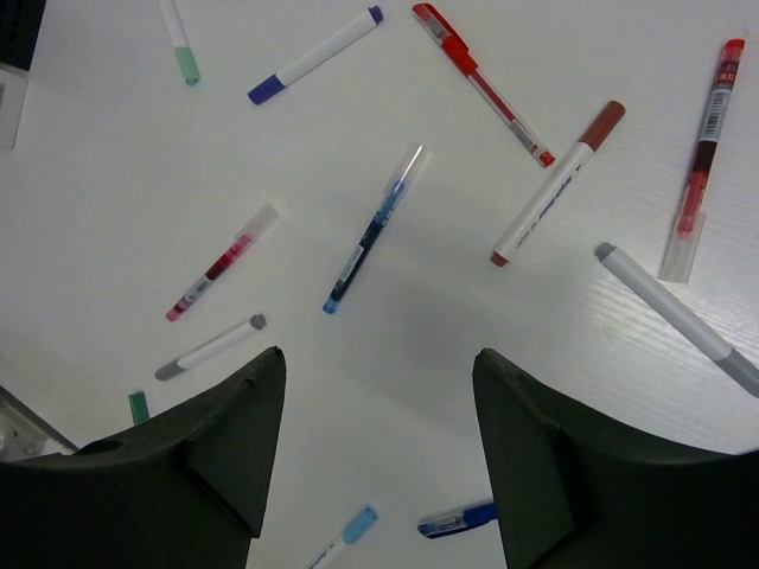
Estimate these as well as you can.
Which direction, right or left, must x grow across the image so that the red pen located at [480, 83] gets a smaller x than the maroon cap located at [604, 125]? right
If image x increased to the left instead, would the x of the red pen located at [480, 83] minus the x of the maroon cap located at [604, 125] be positive or negative? positive
